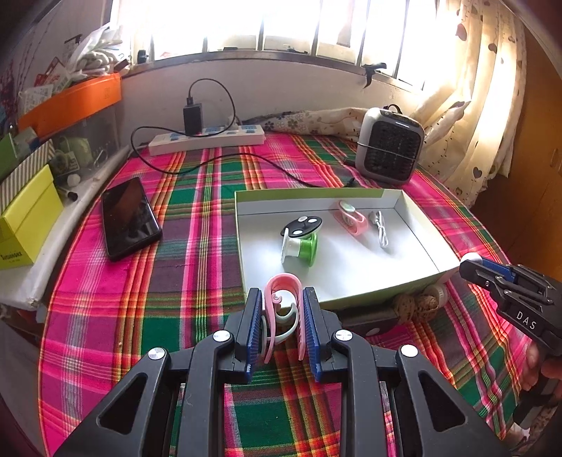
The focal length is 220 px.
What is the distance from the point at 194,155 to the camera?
0.387m

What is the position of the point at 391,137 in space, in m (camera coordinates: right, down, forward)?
(0.189, -0.174, 0.307)

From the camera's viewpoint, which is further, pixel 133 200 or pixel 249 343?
pixel 133 200

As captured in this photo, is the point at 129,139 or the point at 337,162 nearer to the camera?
the point at 337,162

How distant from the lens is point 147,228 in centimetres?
22.3

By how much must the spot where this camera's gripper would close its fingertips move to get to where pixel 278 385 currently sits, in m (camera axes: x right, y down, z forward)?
(-0.001, 0.075, 0.005)

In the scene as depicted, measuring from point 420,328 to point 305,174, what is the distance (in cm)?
28.6

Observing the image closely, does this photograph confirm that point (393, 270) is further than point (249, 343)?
Yes

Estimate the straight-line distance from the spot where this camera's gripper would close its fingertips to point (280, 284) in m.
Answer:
0.013

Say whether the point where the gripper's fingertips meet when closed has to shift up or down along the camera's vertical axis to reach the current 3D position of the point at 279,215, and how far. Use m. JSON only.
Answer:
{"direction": "up", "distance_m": 0.064}

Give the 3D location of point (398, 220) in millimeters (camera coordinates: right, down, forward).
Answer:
(174, -27, 285)

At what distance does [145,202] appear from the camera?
0.252 metres

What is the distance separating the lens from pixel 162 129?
0.462 metres

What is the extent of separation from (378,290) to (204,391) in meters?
0.148

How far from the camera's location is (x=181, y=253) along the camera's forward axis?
21.3 cm

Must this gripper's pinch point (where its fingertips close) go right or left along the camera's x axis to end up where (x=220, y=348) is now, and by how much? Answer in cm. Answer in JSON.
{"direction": "left", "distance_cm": 2.2}

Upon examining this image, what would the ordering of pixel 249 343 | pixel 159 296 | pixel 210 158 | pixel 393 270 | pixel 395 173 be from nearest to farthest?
pixel 249 343
pixel 159 296
pixel 393 270
pixel 395 173
pixel 210 158

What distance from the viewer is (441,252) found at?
0.217 metres

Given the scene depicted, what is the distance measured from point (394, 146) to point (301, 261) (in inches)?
10.72

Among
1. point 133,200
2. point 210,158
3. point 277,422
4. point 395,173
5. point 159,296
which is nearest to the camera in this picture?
point 277,422

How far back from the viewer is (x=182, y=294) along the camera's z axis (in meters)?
0.182

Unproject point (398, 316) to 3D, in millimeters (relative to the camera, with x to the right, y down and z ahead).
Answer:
(99, 65, 155)

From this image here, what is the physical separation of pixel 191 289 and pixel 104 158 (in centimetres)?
45.7

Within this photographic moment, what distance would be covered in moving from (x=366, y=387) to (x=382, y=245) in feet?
0.709

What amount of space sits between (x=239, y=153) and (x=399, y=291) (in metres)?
0.342

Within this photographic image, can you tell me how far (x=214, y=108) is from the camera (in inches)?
18.28

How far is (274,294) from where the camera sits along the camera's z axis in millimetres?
117
